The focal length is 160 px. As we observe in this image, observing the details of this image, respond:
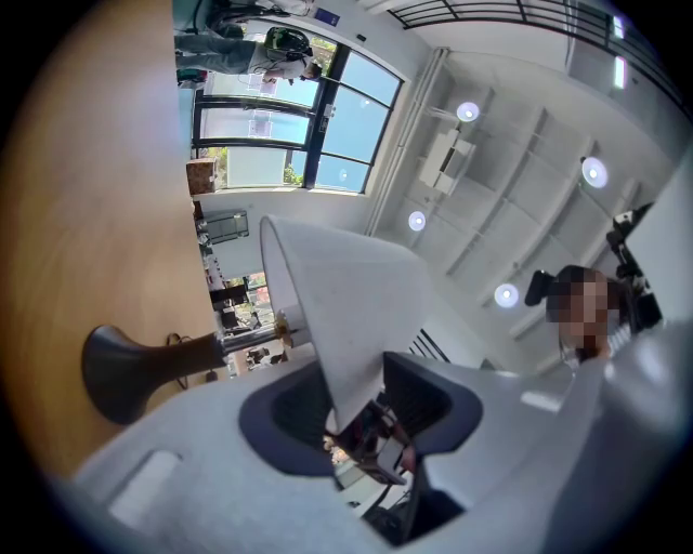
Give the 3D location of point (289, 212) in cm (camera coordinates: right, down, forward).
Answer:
(-150.0, -150.0, 360.0)

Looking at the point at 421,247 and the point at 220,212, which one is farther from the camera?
the point at 421,247

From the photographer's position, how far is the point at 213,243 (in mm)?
2854

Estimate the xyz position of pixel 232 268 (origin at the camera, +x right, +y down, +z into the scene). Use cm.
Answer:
(-307.4, -16.3, 360.9)

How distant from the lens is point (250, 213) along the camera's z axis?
3.046m

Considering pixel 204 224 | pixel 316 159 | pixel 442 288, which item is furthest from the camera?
pixel 442 288

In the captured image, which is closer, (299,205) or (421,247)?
(299,205)

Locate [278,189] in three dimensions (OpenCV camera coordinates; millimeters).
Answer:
(-1590, -1848, 3102)

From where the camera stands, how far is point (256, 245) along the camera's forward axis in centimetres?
362.1

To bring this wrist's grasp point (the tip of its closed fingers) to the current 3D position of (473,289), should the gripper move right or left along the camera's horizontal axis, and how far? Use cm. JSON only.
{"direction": "right", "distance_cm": 339.4}

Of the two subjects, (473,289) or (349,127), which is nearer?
(349,127)

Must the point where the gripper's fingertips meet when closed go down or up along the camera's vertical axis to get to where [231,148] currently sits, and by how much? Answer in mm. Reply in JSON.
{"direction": "up", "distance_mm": 2428}

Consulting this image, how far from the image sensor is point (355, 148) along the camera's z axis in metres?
3.528

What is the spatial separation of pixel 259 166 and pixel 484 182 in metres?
5.218

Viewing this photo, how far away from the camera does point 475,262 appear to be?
3.805 meters

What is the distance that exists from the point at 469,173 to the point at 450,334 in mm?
4071

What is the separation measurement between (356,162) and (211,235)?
3.894 m

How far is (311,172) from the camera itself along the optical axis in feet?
11.064

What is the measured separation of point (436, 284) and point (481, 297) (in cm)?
131.8

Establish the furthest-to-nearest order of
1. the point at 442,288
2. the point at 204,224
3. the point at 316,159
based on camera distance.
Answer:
the point at 442,288 → the point at 316,159 → the point at 204,224

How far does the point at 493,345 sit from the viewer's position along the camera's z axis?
313.2 cm

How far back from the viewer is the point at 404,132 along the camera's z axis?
3.232 m

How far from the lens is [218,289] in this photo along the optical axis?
138.98 inches

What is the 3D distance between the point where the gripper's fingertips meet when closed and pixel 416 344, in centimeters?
321.3

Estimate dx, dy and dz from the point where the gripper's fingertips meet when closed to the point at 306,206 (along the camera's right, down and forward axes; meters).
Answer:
(-1.126, -1.757, 3.632)

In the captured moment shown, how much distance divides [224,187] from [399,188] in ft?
15.106

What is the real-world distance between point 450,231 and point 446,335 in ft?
9.403
